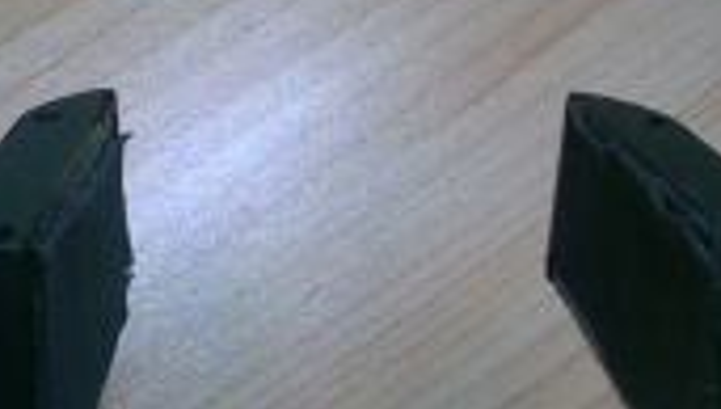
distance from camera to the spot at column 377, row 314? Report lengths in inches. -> 5.5
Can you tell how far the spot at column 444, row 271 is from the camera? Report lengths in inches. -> 5.8
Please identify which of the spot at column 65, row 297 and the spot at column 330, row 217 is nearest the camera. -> spot at column 65, row 297
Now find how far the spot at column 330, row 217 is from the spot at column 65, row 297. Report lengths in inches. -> 2.7
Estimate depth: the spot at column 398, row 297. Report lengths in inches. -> 5.6
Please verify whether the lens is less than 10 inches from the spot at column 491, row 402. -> Yes
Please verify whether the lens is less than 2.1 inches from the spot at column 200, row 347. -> No
